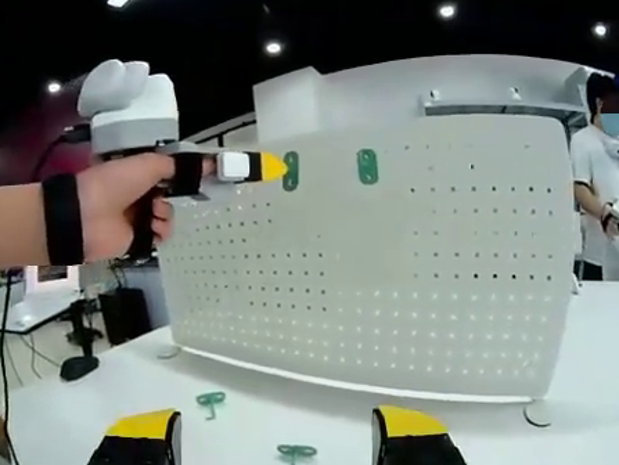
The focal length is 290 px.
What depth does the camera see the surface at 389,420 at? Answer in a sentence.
It's roughly 8.2 cm from the lens.
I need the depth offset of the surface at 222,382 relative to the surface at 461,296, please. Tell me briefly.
By about 10.5 cm.
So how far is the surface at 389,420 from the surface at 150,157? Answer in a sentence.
The distance is about 20.3 cm.
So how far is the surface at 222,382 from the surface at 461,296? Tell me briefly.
About 39.2 cm.
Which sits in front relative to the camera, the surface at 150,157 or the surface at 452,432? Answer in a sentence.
The nearer one is the surface at 150,157.
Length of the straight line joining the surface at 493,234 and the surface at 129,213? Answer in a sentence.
They're about 36.6 cm apart.
